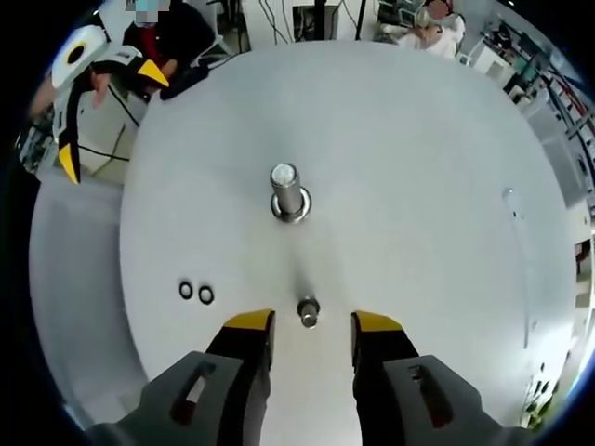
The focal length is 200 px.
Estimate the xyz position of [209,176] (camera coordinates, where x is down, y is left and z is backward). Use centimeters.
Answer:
(-5.8, 10.6, -20.0)

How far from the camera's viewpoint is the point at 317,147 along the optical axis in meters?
0.205

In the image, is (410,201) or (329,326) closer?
(329,326)

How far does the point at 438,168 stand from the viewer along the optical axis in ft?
0.645

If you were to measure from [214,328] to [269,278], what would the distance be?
77mm

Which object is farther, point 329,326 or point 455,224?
point 455,224

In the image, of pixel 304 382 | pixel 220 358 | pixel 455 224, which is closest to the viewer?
pixel 220 358

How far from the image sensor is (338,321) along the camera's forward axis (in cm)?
15.8

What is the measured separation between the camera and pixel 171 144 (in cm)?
21.8

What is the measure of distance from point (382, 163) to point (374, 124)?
0.063 metres

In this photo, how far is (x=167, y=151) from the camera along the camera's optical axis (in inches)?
8.48

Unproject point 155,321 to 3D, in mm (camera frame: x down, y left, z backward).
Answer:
(106, 168, -158)

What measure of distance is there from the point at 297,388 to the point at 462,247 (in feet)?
0.750

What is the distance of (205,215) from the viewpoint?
0.187 metres

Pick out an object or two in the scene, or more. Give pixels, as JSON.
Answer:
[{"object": "small upright bolt", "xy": [308, 310]}]

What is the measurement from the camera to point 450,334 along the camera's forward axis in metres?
0.147

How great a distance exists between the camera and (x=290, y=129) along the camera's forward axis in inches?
8.37

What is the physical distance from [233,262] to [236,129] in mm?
162
